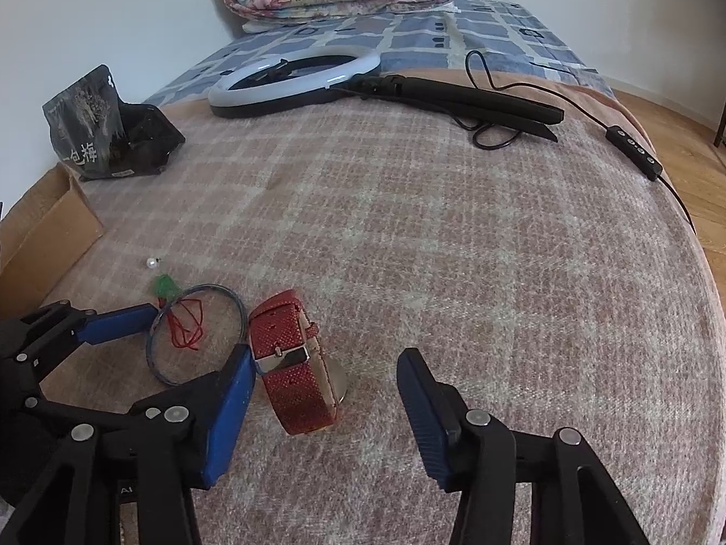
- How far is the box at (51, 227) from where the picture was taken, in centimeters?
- Depth: 23.5 cm.
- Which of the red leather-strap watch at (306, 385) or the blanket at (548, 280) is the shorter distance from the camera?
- That's the red leather-strap watch.
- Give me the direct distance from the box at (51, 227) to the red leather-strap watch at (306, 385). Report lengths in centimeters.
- Around 29.1 cm.
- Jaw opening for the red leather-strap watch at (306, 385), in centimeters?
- Somewhere near 2.4 cm.
